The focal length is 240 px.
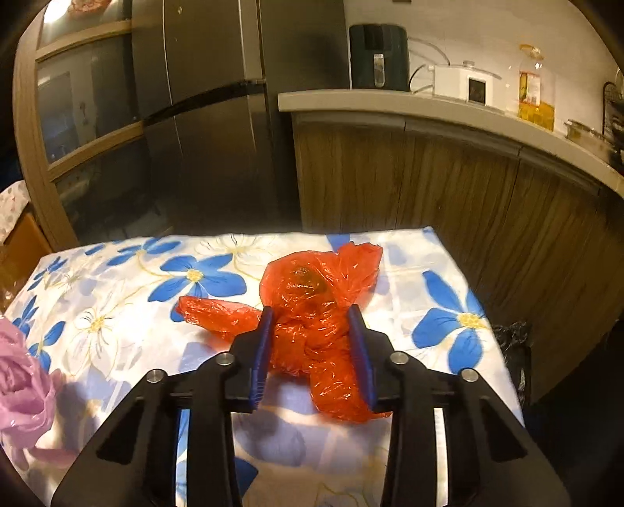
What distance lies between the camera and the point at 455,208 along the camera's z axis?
52.5cm

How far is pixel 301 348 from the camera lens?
0.107 m

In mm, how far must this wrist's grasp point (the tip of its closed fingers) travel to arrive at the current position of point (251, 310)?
38

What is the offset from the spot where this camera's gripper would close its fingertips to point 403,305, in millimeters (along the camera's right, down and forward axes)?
(76, 5, 56)

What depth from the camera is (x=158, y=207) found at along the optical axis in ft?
3.487

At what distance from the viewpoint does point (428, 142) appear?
0.472 metres

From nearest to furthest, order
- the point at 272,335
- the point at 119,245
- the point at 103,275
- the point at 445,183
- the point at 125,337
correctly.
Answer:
the point at 272,335
the point at 125,337
the point at 103,275
the point at 119,245
the point at 445,183

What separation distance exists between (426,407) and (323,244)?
22.3 centimetres

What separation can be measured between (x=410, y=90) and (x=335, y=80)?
0.990 feet

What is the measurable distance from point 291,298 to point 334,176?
599mm

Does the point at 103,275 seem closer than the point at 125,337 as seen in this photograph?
No

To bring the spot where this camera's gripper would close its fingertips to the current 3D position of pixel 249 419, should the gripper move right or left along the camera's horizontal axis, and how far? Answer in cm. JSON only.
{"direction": "left", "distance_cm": 3.6}

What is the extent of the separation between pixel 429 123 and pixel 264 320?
22.01 inches

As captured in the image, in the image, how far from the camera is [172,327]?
6.27 inches

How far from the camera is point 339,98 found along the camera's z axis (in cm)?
49.9

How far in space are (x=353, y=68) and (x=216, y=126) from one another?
1.778 feet

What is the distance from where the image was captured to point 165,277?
0.206m

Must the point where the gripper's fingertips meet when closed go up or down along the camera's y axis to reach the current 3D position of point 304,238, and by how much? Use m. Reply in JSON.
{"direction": "up", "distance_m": 0.056}

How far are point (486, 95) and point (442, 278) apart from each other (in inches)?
27.33

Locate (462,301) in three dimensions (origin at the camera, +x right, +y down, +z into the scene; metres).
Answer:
(0.134, 0.041, 0.179)

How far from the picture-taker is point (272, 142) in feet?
2.007

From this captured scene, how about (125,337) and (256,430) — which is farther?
(125,337)

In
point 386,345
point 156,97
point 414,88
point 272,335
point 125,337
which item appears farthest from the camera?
point 414,88

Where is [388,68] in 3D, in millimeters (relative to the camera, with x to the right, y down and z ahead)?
(265, -635, 606)

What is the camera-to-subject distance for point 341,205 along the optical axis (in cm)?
70.3

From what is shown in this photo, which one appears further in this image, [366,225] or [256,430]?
[366,225]

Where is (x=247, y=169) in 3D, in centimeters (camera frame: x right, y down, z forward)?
(-17.4, -24.0, 62.5)
